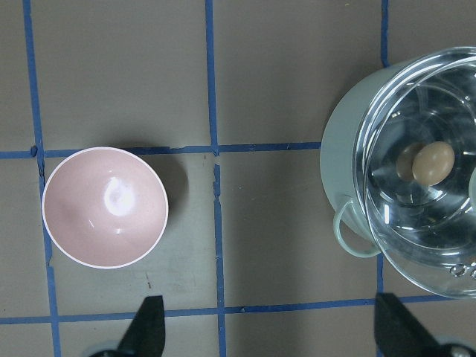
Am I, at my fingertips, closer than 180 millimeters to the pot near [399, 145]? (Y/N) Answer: N
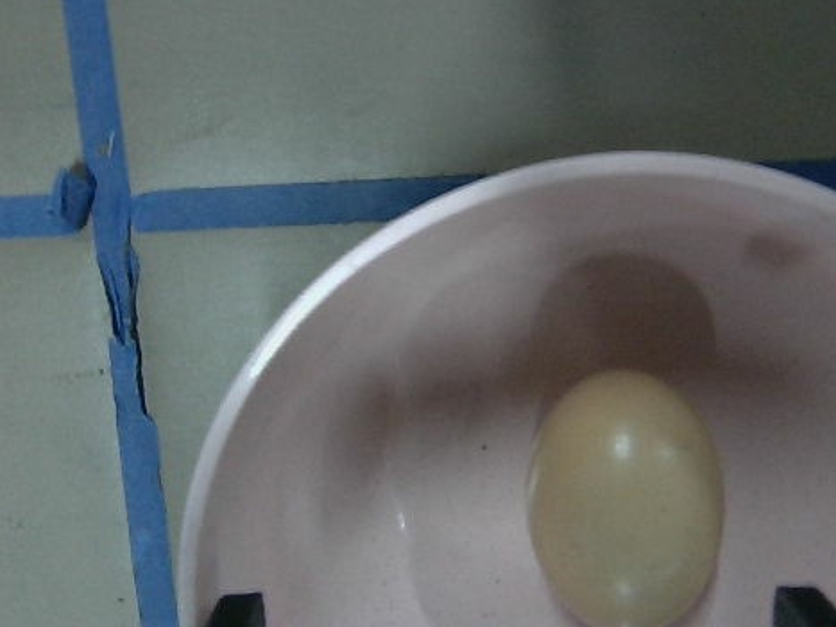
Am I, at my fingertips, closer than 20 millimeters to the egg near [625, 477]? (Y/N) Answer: N
